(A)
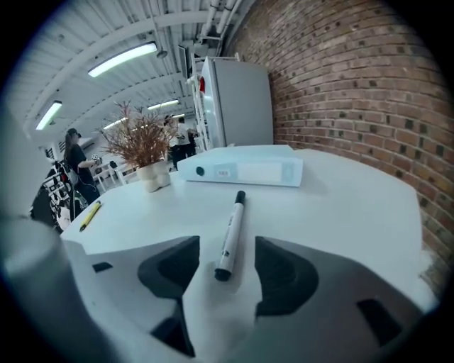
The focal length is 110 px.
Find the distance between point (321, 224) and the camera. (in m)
0.122 m
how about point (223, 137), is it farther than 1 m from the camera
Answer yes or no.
No
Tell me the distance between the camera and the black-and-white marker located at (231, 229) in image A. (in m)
0.130 m
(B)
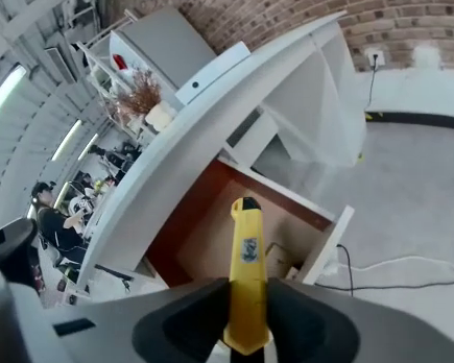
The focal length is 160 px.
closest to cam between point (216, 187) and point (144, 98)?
Point (216, 187)
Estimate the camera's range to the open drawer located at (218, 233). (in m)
0.403 m
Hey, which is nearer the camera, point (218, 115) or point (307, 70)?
Point (218, 115)
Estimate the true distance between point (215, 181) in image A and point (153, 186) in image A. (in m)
0.194 m
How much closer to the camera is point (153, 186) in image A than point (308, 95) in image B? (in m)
0.324 m
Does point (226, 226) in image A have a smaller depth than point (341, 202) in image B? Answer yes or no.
Yes
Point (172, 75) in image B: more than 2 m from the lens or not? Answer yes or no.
No
